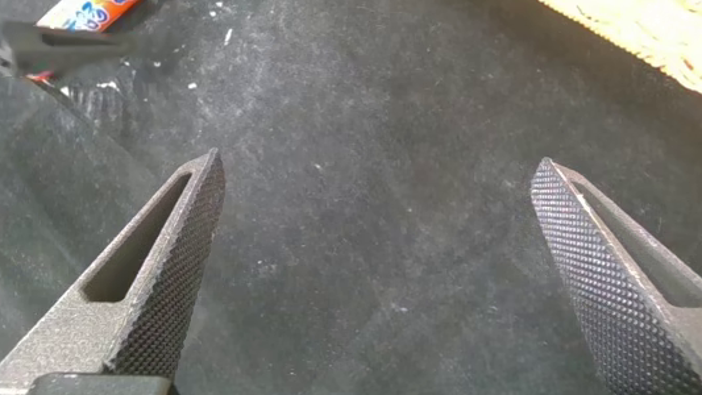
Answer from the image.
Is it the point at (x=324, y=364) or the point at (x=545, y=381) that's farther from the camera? point at (x=324, y=364)
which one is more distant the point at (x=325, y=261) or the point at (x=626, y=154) point at (x=325, y=261)
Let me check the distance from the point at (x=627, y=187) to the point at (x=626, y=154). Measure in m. 0.016
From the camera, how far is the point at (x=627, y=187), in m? 0.211
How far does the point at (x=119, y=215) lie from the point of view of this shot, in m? 0.303
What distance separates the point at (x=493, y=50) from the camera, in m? 0.229
